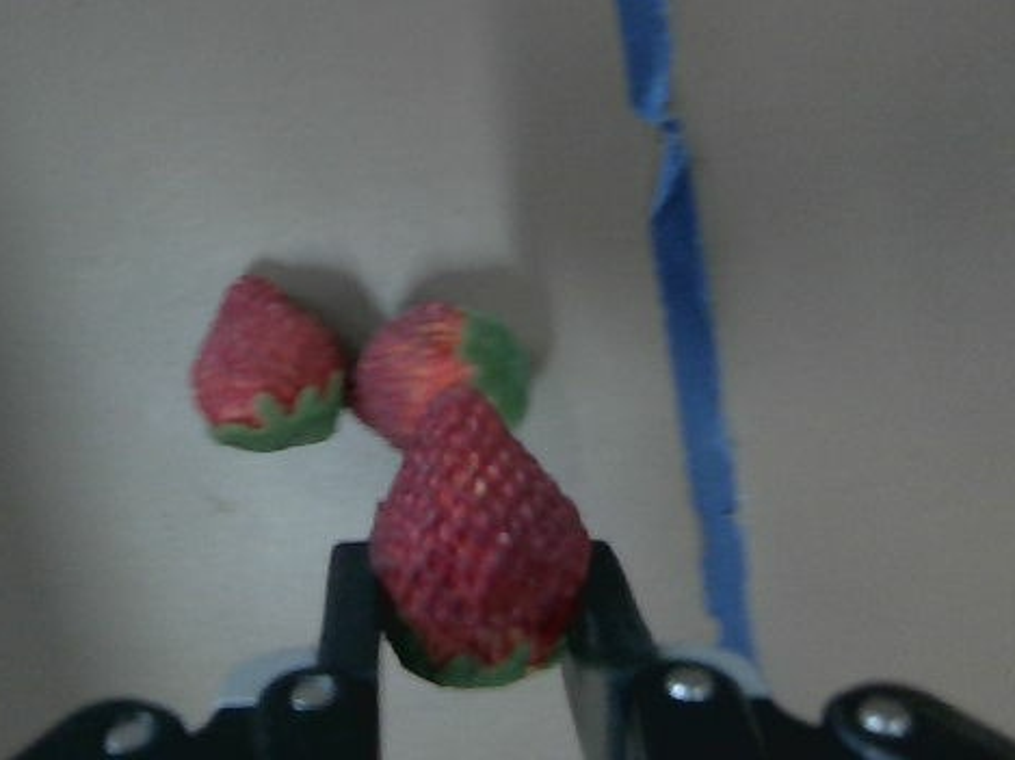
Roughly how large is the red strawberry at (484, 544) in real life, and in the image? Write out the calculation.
Physical size ≈ 3.3 cm
Edges: (420, 675), (529, 456)
Size in pixels = sqrt((529 - 420)^2 + (675 - 456)^2) = 245 px
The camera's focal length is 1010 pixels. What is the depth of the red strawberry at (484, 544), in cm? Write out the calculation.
Depth = focal length * physical size / size in pixels = 1010 * 3.3 / 245 = 13.6 cm
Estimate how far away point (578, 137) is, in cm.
20.5
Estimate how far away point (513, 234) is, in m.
0.211
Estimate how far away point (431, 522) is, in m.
0.134
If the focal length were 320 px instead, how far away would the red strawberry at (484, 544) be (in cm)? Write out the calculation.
Depth = focal length * physical size / size in pixels = 320 * 3.3 / 245 = 4.3 cm
